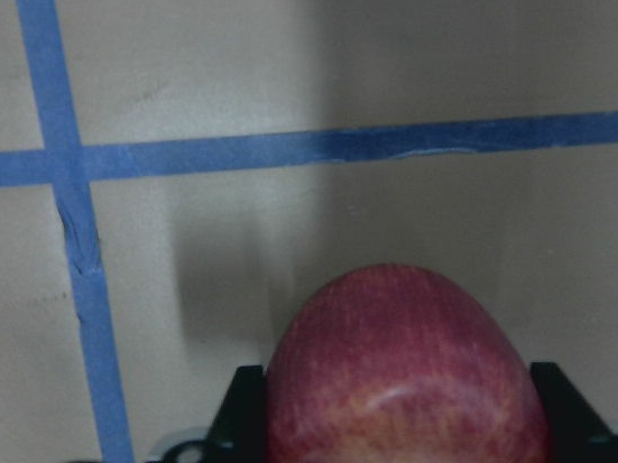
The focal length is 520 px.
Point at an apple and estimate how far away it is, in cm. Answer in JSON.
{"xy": [391, 370], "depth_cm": 11.9}
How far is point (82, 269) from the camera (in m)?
0.150
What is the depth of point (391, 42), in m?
0.146
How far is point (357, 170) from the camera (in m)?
0.153
